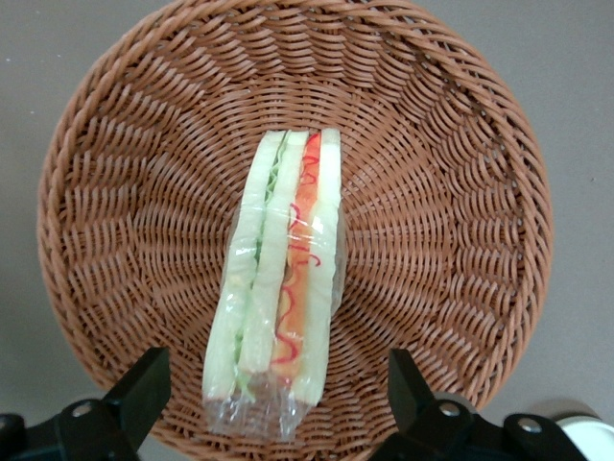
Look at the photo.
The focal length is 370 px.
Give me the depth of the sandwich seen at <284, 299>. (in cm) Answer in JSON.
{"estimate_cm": 16.1}
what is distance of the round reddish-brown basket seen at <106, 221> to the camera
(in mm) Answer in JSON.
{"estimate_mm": 242}
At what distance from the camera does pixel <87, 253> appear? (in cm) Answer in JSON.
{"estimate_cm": 23.5}
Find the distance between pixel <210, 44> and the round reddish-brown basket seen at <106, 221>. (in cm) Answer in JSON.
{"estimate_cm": 12.9}
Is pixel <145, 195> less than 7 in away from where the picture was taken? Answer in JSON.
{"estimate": false}
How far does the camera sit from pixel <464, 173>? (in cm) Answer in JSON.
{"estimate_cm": 22.3}
